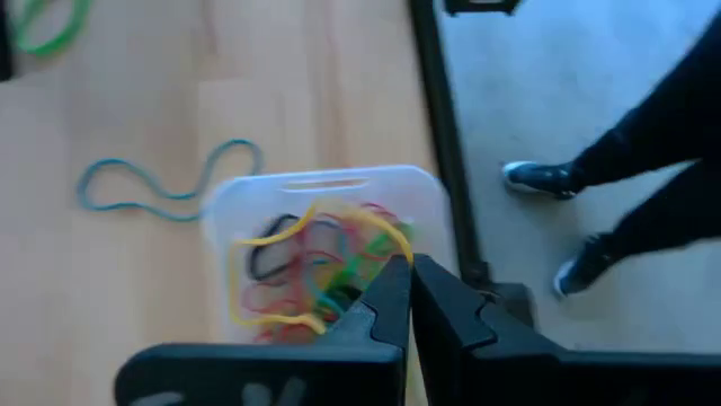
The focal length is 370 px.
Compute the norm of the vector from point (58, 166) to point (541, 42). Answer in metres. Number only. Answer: 1.217
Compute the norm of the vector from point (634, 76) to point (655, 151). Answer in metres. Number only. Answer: 0.576
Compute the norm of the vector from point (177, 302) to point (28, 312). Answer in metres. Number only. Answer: 0.097
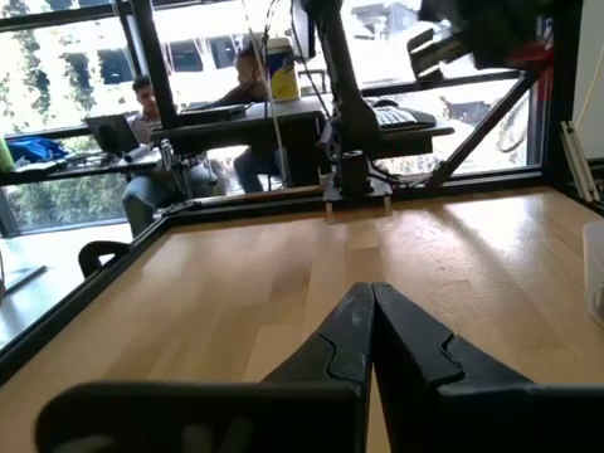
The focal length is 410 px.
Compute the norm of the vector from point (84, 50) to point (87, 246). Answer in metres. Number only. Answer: 2.725
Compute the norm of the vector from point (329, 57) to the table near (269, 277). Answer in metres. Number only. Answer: 0.398
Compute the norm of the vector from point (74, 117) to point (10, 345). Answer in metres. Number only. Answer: 2.991
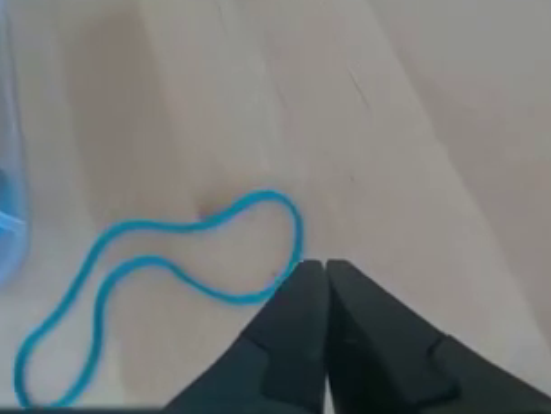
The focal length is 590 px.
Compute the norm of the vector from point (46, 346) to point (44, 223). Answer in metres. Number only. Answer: 0.054
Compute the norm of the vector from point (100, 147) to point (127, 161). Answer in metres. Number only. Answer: 0.018
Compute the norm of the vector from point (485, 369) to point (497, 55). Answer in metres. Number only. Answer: 0.163
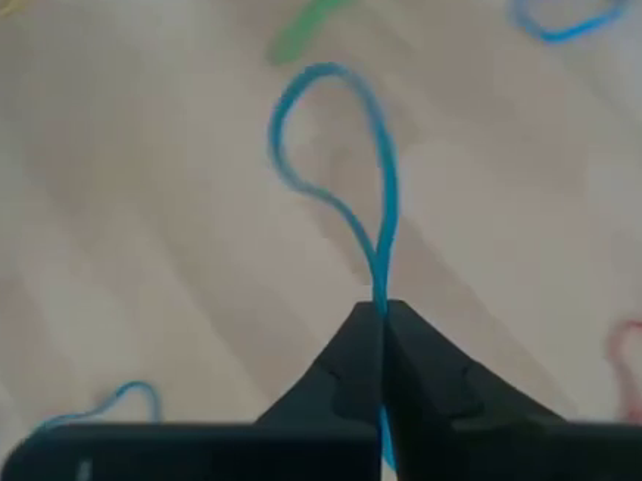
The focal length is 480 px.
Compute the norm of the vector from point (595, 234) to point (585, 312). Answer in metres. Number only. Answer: 0.047
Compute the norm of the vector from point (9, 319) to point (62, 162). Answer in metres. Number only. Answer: 0.118
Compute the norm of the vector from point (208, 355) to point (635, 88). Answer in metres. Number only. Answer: 0.314
